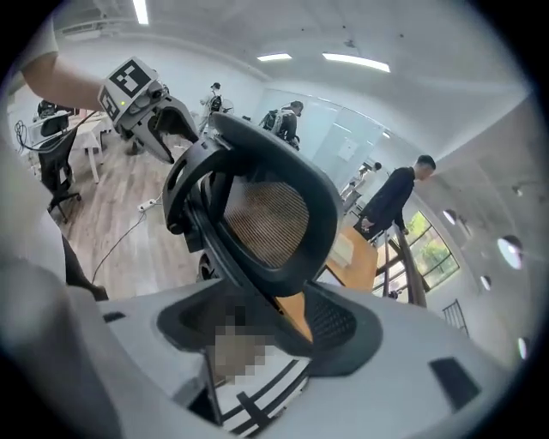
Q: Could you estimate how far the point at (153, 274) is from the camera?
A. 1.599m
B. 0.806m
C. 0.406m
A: B. 0.806m
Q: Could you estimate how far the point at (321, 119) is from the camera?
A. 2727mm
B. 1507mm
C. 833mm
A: A. 2727mm
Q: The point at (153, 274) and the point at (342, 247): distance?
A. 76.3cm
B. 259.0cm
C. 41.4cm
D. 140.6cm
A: D. 140.6cm
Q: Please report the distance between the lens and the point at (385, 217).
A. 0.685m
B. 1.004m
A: B. 1.004m
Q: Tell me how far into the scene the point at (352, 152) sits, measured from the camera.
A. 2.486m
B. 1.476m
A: A. 2.486m
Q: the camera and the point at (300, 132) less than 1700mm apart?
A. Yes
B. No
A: B. No
